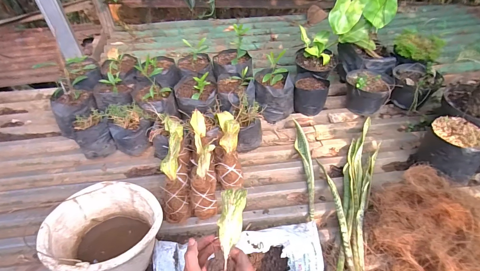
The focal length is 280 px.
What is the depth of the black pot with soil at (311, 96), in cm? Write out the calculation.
Edge pixels: (310, 72), (310, 116)
Physical span ~ 17.0 cm
Span in pixels = 116 - 72 = 44 px
Distance from the camera = focal length * physical span / span in pixels = 280 * 17.0 / 44 = 108.2 cm
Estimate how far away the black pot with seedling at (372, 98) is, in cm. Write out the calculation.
Edge pixels: (346, 86), (393, 86)
Physical span ~ 18.4 cm
Span in pixels = 393 - 346 = 47 px
Distance from the camera = focal length * physical span / span in pixels = 280 * 18.4 / 47 = 109.6 cm
